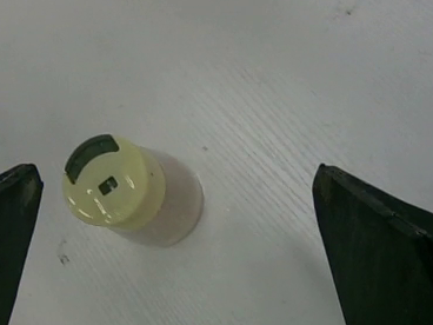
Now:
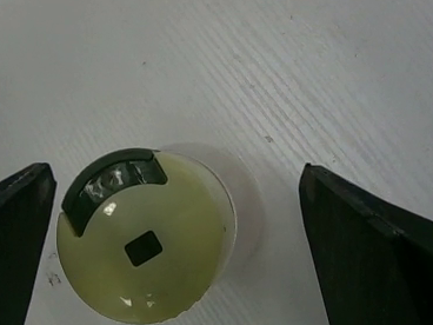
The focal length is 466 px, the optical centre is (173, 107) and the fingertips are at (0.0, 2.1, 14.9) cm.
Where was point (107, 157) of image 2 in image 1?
[88, 140]
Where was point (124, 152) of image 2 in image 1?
[97, 137]
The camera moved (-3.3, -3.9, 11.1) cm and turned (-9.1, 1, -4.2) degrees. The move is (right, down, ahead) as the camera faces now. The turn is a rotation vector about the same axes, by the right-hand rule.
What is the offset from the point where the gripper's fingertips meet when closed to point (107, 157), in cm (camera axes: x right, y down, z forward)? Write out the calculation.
Same point in image 1: (88, 140)
Lens distortion: small
With the camera's turn undone = (88, 140) rotated by (9.1, -1, 4.2) degrees = (80, 59)
Disparity in y = 59 - 157 = -98 px
Pixels from centre = 59 - 107 = -48 px
Depth = (focal length * move down - pixels from centre * move ahead) / disparity = (466 * (-3.9) - (-48) * 11.1) / (-98) = (-1817.4 - (-532.8)) / (-98) = -1284.6 / (-98) = 13.1 cm
Right of the camera = (x - centre x) * depth / focal length = (107 - 173) * 13.1 / 466 = -1.9 cm
Down from the camera = (y - centre y) * depth / focal length = (157 - 107) * 13.1 / 466 = 1.4 cm
Offset = (right, down, depth) - fingertips = (-1.9, 1.4, 13.1) - (0.0, 2.1, 14.9) = (-1.9, -0.7, -1.8) cm
Between the fingers? maybe
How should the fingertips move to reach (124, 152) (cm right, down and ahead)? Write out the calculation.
Same point in image 1: (97, 137)
Lens distortion: small
With the camera's turn undone = (97, 137) rotated by (9.1, -1, 4.2) degrees = (89, 57)
Disparity in y = 57 - 152 = -95 px
Pixels from centre = 57 - 107 = -50 px
Depth = (focal length * move down - pixels from centre * move ahead) / disparity = (466 * (-3.9) - (-50) * 11.1) / (-95) = (-1817.4 - (-555)) / (-95) = -1262.4 / (-95) = 13.3 cm
Right of the camera = (x - centre x) * depth / focal length = (124 - 173) * 13.3 / 466 = -1.4 cm
Down from the camera = (y - centre y) * depth / focal length = (152 - 107) * 13.3 / 466 = 1.3 cm
Offset = (right, down, depth) - fingertips = (-1.4, 1.3, 13.3) - (0.0, 2.1, 14.9) = (-1.4, -0.8, -1.6) cm
Between the fingers? maybe
